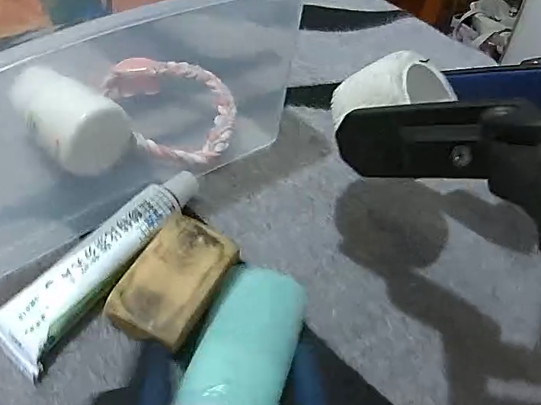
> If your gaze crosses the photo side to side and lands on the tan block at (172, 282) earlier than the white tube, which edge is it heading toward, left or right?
left
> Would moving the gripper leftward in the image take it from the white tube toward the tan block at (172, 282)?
no
